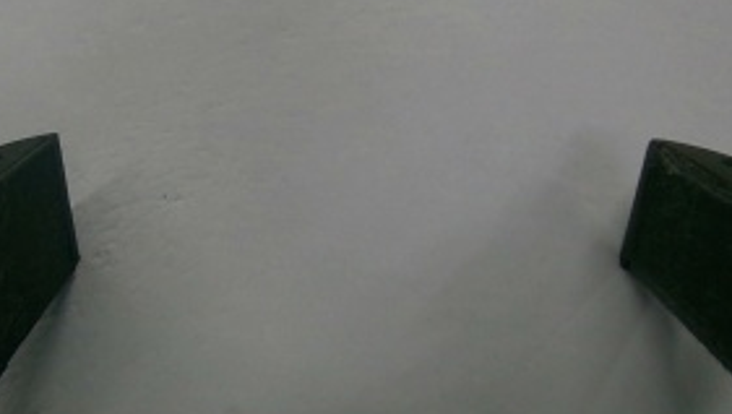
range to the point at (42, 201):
6.9 centimeters
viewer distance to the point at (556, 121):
11.3 centimeters
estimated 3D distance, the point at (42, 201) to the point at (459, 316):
6.6 centimeters
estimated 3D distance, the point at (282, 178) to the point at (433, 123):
3.1 centimeters
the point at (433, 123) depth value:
11.0 centimeters
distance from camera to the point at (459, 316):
9.7 centimeters
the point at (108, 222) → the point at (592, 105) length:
9.5 centimeters
